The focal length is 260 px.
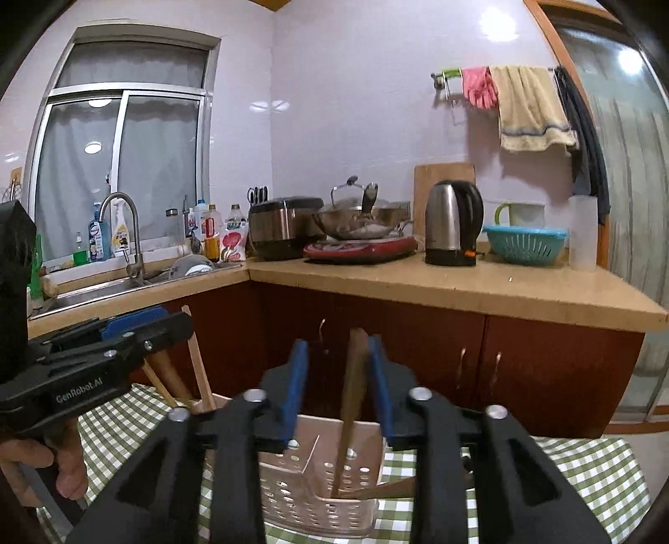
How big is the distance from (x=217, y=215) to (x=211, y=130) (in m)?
0.57

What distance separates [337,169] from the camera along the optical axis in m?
1.21

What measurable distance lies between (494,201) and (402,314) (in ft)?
2.17

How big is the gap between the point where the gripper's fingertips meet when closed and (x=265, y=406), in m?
0.06

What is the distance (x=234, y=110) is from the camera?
1.24 m

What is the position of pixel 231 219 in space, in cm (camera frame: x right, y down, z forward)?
(-49.2, -29.7, 110.9)

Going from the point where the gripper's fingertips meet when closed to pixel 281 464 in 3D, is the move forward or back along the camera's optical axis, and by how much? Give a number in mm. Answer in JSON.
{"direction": "forward", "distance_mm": 102}

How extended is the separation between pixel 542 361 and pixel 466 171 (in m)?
0.75

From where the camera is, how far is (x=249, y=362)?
2.827 ft

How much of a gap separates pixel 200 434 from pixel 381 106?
4.217ft

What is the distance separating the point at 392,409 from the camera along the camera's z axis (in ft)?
0.26

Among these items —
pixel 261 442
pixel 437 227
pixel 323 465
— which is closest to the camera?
pixel 261 442

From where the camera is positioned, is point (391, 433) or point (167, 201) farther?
point (167, 201)

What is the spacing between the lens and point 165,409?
378 millimetres

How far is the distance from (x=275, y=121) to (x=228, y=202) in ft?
2.12

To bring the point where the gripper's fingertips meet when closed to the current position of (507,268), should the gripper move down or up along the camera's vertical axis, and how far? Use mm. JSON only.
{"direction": "up", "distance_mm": 72}

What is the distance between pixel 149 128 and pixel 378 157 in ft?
4.44

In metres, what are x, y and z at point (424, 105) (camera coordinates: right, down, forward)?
(0.375, -0.755, 0.860)

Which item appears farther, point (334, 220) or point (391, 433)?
point (334, 220)

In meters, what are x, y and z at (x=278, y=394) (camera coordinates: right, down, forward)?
(-0.021, 0.041, 0.086)

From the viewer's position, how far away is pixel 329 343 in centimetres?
67.5

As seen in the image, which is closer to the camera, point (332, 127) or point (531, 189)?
point (531, 189)

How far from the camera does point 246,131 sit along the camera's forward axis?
1333 millimetres

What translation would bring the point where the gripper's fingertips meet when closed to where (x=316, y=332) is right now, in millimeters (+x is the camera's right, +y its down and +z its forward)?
(-57, 102, 569)

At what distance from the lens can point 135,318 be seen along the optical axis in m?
0.15

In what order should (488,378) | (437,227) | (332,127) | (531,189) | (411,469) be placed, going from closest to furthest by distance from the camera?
(411,469) → (488,378) → (437,227) → (531,189) → (332,127)

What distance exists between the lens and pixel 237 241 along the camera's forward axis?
3.503 feet
